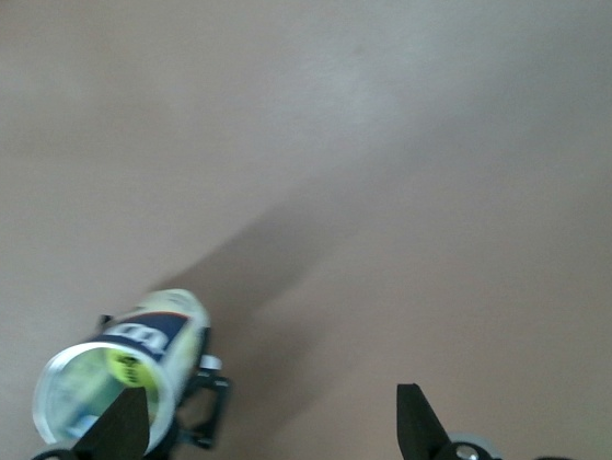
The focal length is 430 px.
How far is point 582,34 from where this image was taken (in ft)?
1.566

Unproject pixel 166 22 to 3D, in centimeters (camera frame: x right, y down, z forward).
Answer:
(-14.1, -21.1, 43.0)

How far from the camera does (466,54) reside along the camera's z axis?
465 mm

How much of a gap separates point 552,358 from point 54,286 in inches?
22.43

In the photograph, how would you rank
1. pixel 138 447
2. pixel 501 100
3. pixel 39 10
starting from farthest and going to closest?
pixel 501 100 > pixel 39 10 > pixel 138 447

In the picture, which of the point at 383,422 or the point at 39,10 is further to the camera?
the point at 383,422

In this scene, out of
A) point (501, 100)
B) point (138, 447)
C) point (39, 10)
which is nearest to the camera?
point (138, 447)

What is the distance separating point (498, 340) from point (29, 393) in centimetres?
52.5

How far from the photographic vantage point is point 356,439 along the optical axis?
0.483 m

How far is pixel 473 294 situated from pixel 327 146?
0.237 meters

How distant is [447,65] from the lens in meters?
0.464

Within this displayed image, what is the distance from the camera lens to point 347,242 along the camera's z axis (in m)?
0.466

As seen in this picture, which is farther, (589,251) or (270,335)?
(589,251)

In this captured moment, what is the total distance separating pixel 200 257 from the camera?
0.450m

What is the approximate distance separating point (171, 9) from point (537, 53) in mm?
397

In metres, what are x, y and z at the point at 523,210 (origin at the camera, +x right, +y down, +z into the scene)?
(0.249, -0.022, 0.485)

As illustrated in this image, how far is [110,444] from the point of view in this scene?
117 mm

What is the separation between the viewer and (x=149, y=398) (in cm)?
26.9

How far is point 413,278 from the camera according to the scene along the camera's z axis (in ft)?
1.563

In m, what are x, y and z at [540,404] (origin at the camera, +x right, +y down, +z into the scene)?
(0.283, 0.211, 0.506)

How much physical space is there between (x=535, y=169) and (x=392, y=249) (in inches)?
7.44

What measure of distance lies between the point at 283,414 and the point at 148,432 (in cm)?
35.6

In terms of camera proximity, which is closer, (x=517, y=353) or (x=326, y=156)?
(x=326, y=156)
